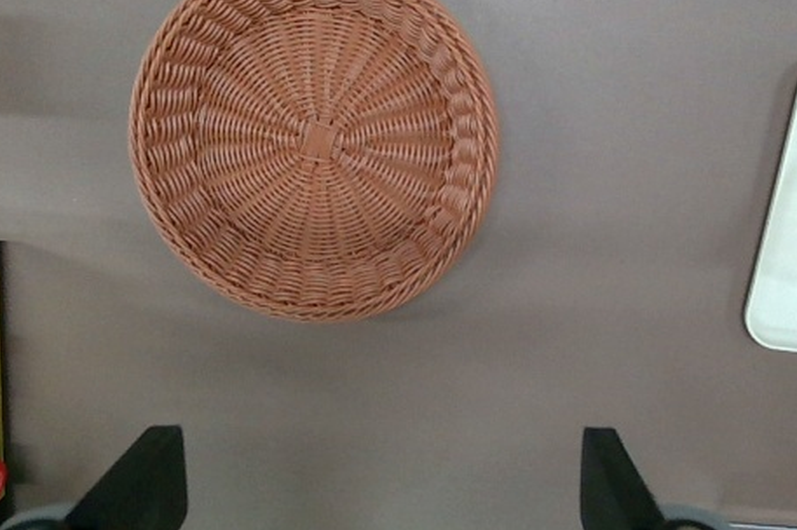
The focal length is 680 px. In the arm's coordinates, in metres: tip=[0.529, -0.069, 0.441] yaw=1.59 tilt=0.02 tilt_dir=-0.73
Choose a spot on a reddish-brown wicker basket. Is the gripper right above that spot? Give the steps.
Reddish-brown wicker basket: pixel (313, 124)
Going straight down, the gripper lands at: (429, 193)
Gap right in the picture ≈ -0.097 m
Gap up in the picture ≈ 0.060 m
Picture right, in the arm's axes = (cos(yaw), sin(yaw)) = (cos(1.59), sin(1.59)) = (-0.019, 1.000)
Picture up, in the arm's axes = (-sin(yaw), cos(yaw)) = (-1.000, -0.019)
Move = gap right × picture right + gap up × picture up = -0.097 × (-0.019, 1.000) + 0.060 × (-1.000, -0.019) = (-0.058, -0.098) m
Target = tip + move = (0.529, -0.069) + (-0.058, -0.098) = (0.471, -0.167) m
Length of the move = √((-0.058)² + (-0.098)²) = 0.114 m
Lined up (within 0.02 m)? 0.114 ≥ 0.02, so no
